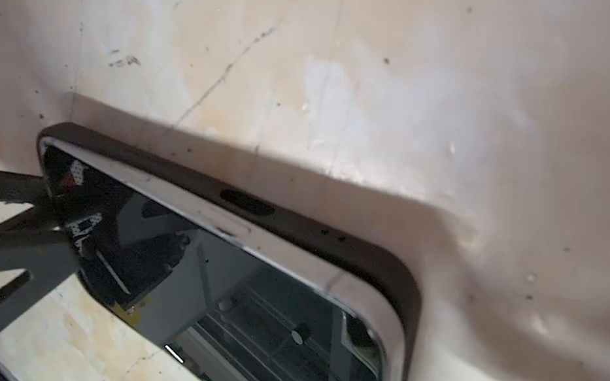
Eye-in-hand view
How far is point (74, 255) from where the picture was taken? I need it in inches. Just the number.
6.6
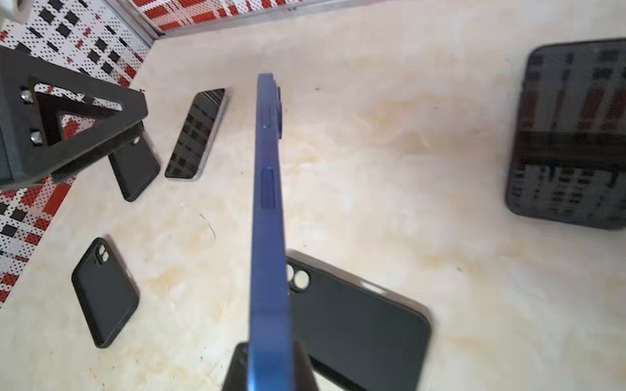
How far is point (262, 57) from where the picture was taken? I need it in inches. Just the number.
19.3
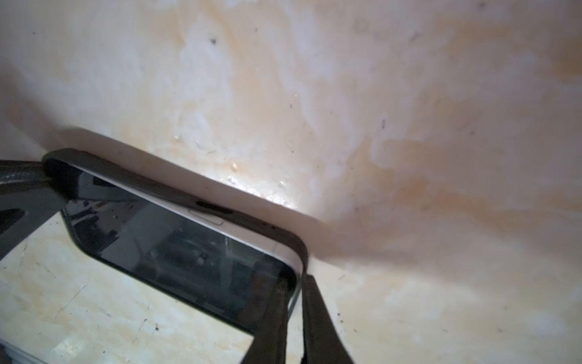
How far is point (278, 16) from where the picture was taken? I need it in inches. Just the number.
2.8
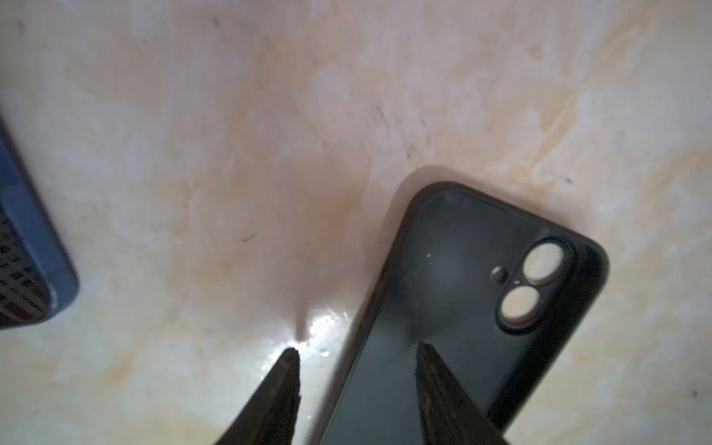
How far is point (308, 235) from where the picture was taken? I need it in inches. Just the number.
3.7
